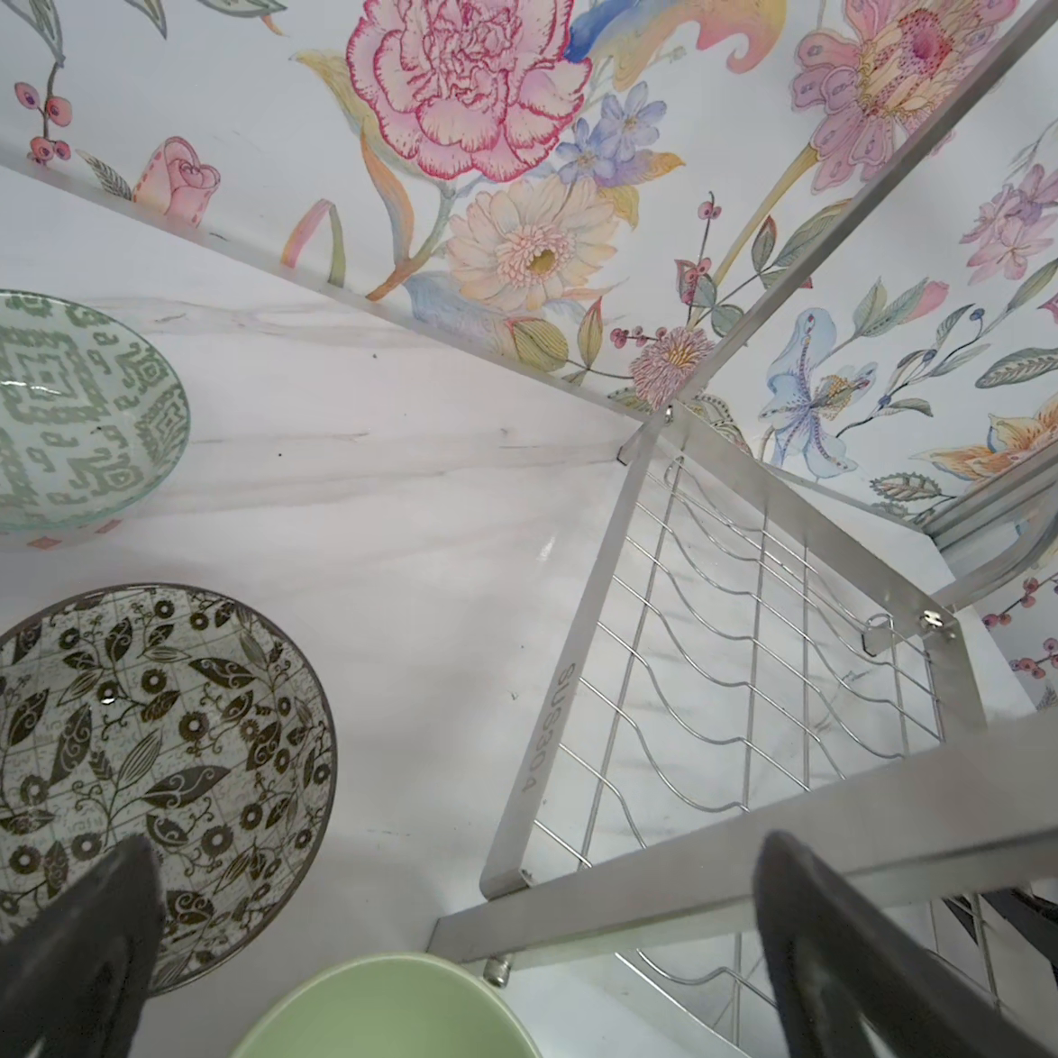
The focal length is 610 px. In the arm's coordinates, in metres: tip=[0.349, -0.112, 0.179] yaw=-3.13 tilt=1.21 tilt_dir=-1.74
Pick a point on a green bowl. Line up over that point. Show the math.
Green bowl: at (424, 1019)
Going straight down, the gripper lands at: (236, 990)
Offset right in the picture ≈ 0.060 m
Offset up in the picture ≈ -0.008 m
Picture right, in the arm's axes = (cos(yaw), sin(yaw)) = (cos(-3.13), sin(-3.13)) = (-1.000, -0.012)
Picture up, in the arm's axes = (-sin(yaw), cos(yaw)) = (0.012, -1.000)
Move = offset right × picture right + offset up × picture up = 0.060 × (-1.000, -0.012) + (-0.008) × (0.012, -1.000) = (-0.060, 0.007) m
Target = tip + move = (0.349, -0.112) + (-0.060, 0.007) = (0.289, -0.105) m
Length of the move = √((-0.060)² + 0.007²) = 0.060 m
Already lined up (within 0.02 m)? 0.060 ≥ 0.02, so no
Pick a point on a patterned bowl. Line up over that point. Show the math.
Patterned bowl: at (3, 411)
Going straight down, the gripper lands at: (236, 990)
Offset right in the picture ≈ -0.151 m
Offset up in the picture ≈ 0.193 m
Picture right, in the arm's axes = (cos(yaw), sin(yaw)) = (cos(-3.13), sin(-3.13)) = (-1.000, -0.012)
Picture up, in the arm's axes = (-sin(yaw), cos(yaw)) = (0.012, -1.000)
Move = offset right × picture right + offset up × picture up = -0.151 × (-1.000, -0.012) + 0.193 × (0.012, -1.000) = (0.153, -0.191) m
Target = tip + move = (0.349, -0.112) + (0.153, -0.191) = (0.502, -0.303) m
Length of the move = √(0.153² + (-0.191)²) = 0.245 m
Already lined up (within 0.02 m)? 0.245 ≥ 0.02, so no
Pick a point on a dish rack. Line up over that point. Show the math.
Dish rack: at (699, 700)
Going straight down, the gripper lands at: (236, 990)
Offset right in the picture ≈ 0.261 m
Offset up in the picture ≈ 0.153 m
Picture right, in the arm's axes = (cos(yaw), sin(yaw)) = (cos(-3.13), sin(-3.13)) = (-1.000, -0.012)
Picture up, in the arm's axes = (-sin(yaw), cos(yaw)) = (0.012, -1.000)
Move = offset right × picture right + offset up × picture up = 0.261 × (-1.000, -0.012) + 0.153 × (0.012, -1.000) = (-0.259, -0.156) m
Target = tip + move = (0.349, -0.112) + (-0.259, -0.156) = (0.090, -0.268) m
Length of the move = √((-0.259)² + (-0.156)²) = 0.302 m
Already lined up (within 0.02 m)? 0.302 ≥ 0.02, so no
